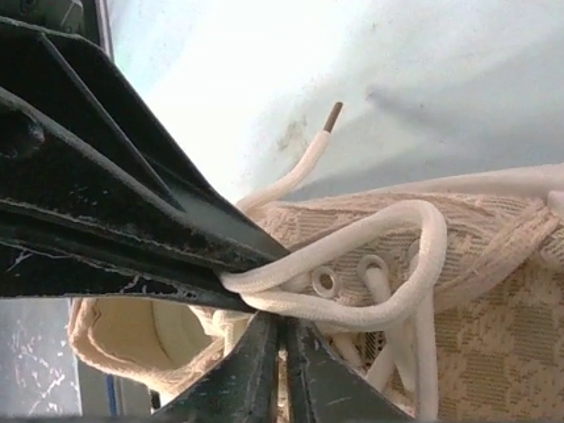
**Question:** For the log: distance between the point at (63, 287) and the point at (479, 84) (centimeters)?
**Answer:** 13.7 centimeters.

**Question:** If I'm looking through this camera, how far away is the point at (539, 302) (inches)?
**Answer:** 5.0 inches.

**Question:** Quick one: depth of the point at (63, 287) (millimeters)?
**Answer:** 113 millimeters.

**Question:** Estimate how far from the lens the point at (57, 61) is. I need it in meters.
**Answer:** 0.121 meters.

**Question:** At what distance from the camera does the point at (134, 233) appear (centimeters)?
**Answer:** 11.4 centimeters.

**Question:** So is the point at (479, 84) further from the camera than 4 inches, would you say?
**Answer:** Yes.

